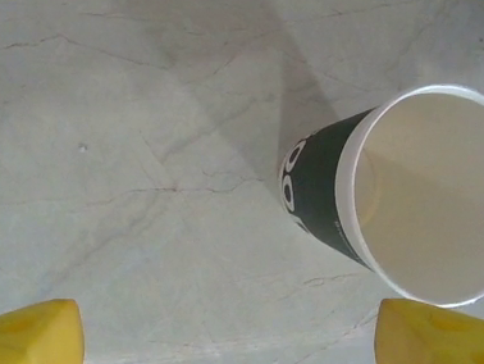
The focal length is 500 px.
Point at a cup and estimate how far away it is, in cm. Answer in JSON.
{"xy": [418, 186], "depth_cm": 27.2}
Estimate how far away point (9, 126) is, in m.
0.26
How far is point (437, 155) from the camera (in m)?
0.25
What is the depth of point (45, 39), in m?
0.27
